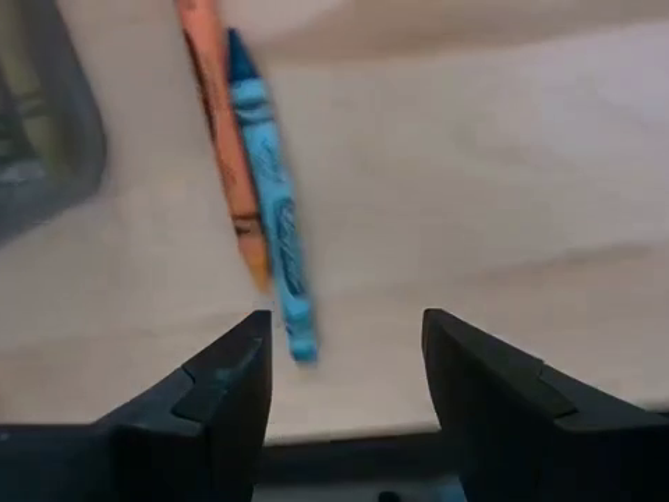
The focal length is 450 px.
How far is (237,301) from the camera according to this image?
0.146 metres

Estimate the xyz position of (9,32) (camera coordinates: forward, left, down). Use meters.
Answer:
(0.116, 0.087, -0.059)

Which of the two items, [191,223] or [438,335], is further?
[191,223]

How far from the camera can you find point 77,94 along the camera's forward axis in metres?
0.125

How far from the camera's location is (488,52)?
11.2cm

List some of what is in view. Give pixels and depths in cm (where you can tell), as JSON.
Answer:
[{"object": "worktop", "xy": [531, 166], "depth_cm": 12.0}, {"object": "clear tray", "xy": [71, 140]}, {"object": "blue crayon", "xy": [271, 195], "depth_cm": 12.7}, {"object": "orange crayon", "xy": [222, 133], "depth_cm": 12.3}]

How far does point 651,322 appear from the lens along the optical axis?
129 millimetres

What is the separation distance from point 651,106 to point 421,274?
6.9cm

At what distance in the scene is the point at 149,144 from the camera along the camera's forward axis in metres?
0.132

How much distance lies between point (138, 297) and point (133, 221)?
2.7cm

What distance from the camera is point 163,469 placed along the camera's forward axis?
4.5cm

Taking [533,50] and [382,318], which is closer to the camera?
[533,50]

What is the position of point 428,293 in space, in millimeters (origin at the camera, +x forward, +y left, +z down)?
(135, -28, 13)

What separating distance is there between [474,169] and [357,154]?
0.103ft

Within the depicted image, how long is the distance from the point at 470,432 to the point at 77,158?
124 millimetres

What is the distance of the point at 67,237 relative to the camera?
0.147 m

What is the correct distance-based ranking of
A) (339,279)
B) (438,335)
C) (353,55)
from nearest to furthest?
(438,335), (353,55), (339,279)

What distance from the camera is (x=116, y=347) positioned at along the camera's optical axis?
0.524 ft
